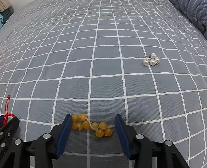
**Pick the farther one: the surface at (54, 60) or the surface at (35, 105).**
the surface at (54, 60)

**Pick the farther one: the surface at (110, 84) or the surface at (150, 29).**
the surface at (150, 29)

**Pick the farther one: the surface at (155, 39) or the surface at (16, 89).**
the surface at (155, 39)

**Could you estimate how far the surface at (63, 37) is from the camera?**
23.2cm

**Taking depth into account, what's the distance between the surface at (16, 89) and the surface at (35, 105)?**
7.6cm

